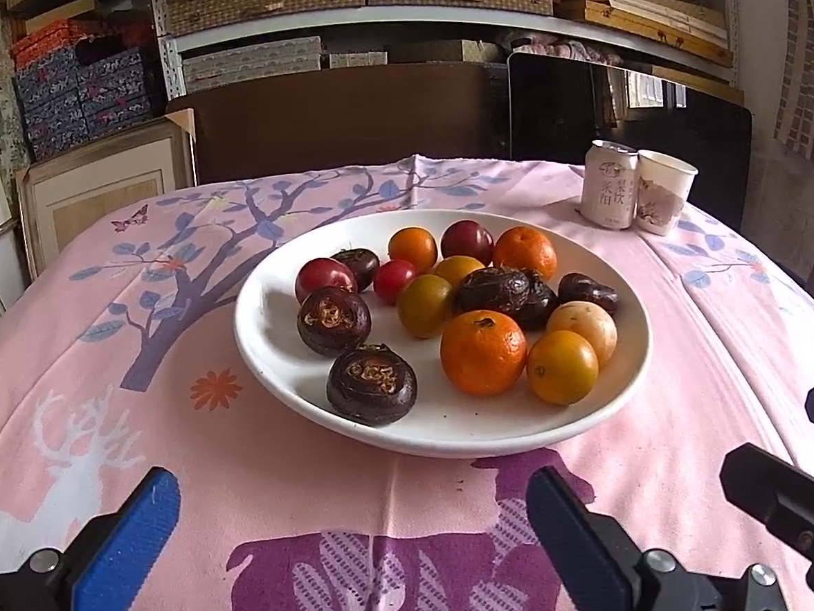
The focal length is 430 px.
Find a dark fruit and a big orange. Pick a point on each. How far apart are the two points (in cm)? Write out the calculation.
Dark fruit: pixel (371, 383), depth ≈ 19.3 cm
Big orange: pixel (482, 352), depth ≈ 19.1 cm
Offset across the image ≈ 5.4 cm
Depth offset = 19.3 − 19.1 = 0.2 cm
Total distance = √(offset across the image² + depth offset²) = √(5.4² + 0.2²) = 5.4 cm
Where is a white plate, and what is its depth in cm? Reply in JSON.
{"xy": [448, 424], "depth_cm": 19.7}
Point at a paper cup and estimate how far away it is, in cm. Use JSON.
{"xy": [667, 176], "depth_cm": 32.4}
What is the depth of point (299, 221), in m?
0.435
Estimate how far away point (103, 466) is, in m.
0.199
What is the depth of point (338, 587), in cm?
15.0
